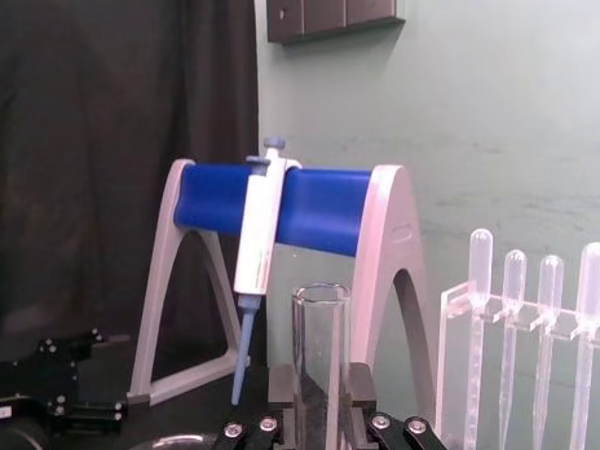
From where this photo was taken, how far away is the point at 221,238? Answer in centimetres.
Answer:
about 99.1 centimetres
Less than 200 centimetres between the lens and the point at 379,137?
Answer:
yes
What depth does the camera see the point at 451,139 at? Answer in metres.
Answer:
about 0.770 metres
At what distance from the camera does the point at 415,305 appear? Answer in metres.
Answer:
about 0.434 metres
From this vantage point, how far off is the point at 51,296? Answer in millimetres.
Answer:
about 831 millimetres
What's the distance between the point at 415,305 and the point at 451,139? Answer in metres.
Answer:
about 0.411 metres
